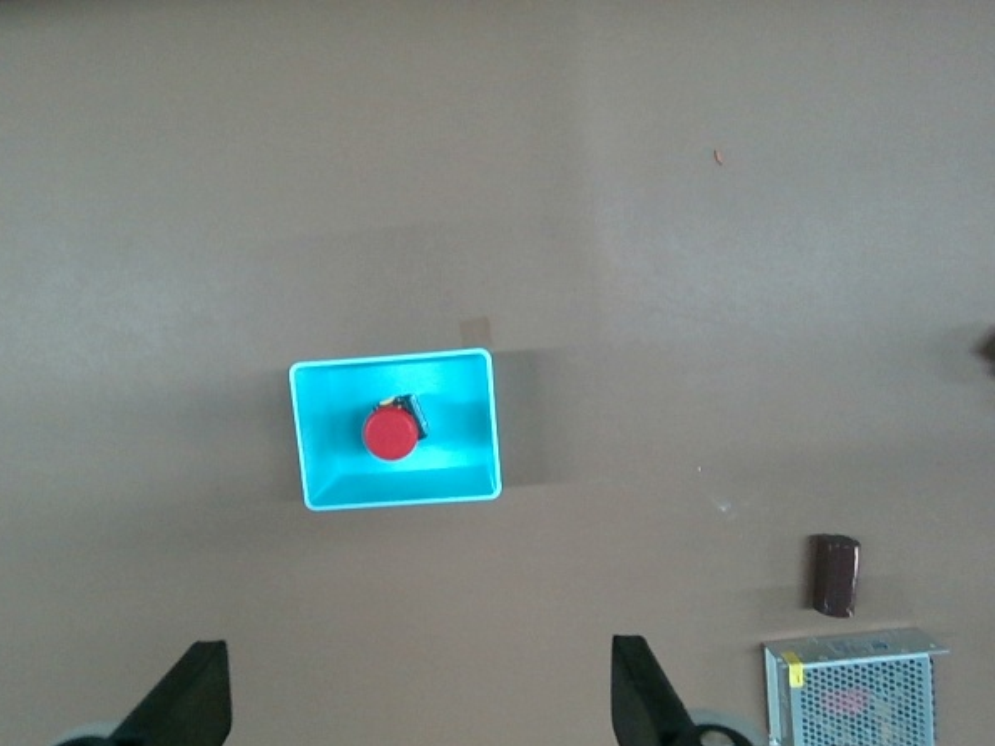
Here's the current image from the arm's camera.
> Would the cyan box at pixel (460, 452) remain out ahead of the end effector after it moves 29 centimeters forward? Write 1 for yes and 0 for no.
1
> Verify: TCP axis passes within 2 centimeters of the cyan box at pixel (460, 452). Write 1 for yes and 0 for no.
1
